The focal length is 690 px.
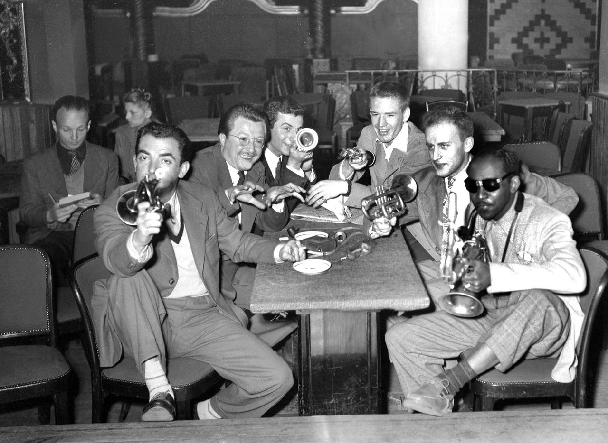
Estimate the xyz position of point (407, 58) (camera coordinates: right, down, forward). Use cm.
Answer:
(234, -370, 1563)

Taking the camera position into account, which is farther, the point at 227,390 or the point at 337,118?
the point at 337,118

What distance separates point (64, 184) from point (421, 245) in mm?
2324

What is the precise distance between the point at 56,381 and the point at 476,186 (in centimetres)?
191

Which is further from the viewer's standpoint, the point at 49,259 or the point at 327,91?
the point at 327,91

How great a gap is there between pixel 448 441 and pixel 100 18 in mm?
14027

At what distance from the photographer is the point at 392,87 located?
4094mm

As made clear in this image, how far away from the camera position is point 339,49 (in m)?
16.0

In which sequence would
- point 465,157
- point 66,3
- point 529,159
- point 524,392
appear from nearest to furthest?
point 524,392, point 465,157, point 529,159, point 66,3

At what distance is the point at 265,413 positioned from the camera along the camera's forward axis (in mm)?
3346

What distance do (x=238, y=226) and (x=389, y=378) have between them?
1226 millimetres

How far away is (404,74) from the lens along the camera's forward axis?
13.2 meters

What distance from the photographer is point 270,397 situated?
292cm

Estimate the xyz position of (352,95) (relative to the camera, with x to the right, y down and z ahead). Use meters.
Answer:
(0.60, -1.58, 8.63)

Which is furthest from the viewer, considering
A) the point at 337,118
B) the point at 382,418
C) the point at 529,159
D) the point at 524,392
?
the point at 337,118

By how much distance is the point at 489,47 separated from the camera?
15312 mm

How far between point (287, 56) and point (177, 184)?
43.6 feet

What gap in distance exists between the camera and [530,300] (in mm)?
2707

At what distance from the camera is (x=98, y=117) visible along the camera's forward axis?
361 inches

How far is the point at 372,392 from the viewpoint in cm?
279

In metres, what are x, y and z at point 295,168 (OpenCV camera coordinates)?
(-0.05, -0.32, 4.19)

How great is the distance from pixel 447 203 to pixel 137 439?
1.86 meters

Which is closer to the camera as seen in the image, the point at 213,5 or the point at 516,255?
the point at 516,255
